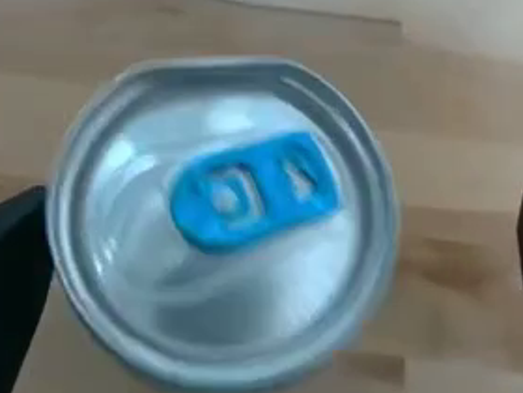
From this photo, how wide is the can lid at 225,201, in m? The can lid at 225,201: about 0.060 m.
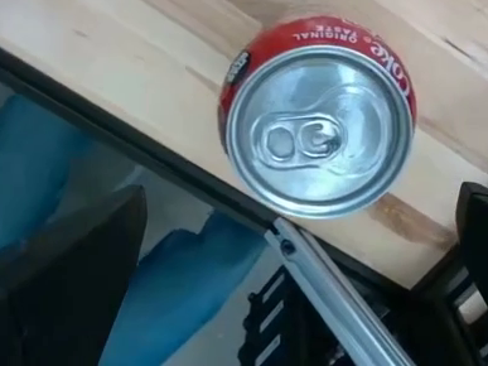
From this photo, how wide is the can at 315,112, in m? The can at 315,112: about 0.060 m.
